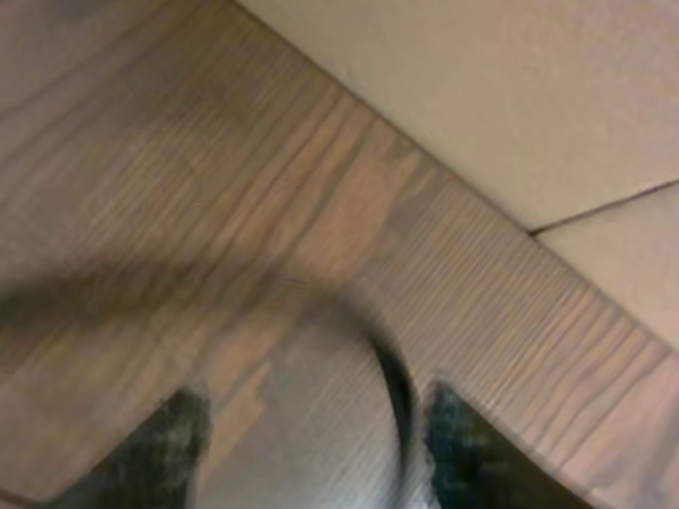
i need the depth for the surface at (184, 297)
Use centimetres. Round it.
28 cm
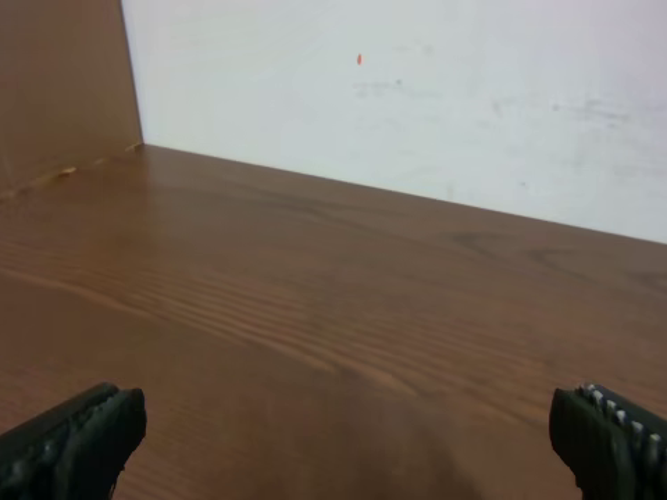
i need the depth for the surface at (284, 142)
Use centimetres. Round it.
66 cm
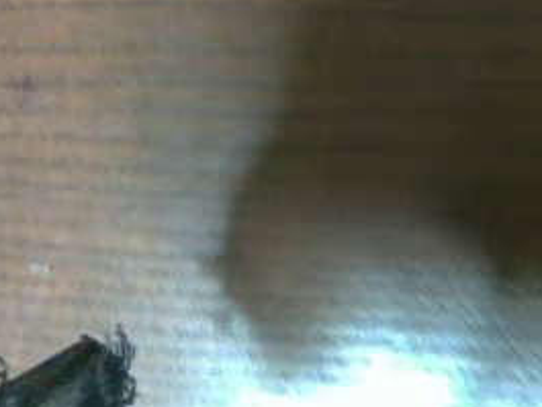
i need the depth for the surface at (21, 86)
Use centimetres. Round it.
14 cm
